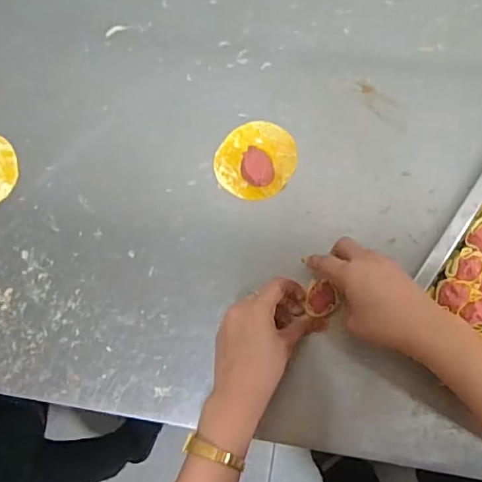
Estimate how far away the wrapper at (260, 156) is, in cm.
54.1
